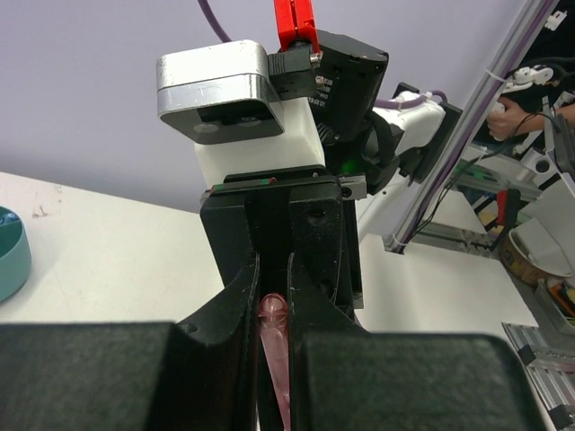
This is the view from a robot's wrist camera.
| depth of the spot at pixel <74, 281> (cm) | 56 |
| Euclidean the spot at pixel <554, 195>–the spot at pixel <455, 288> (cm) | 213 |
| the spot at pixel <182, 246> distance from viewpoint (cm) | 68 |
| estimated 3D distance, the spot at pixel <546, 41> to the spot at pixel <74, 281> (cm) | 87 |
| lens-to-spot at pixel <207, 122> distance (cm) | 13 |
| farther of the spot at pixel <410, 168> and the spot at pixel <455, 288> | spot at pixel <455, 288> |
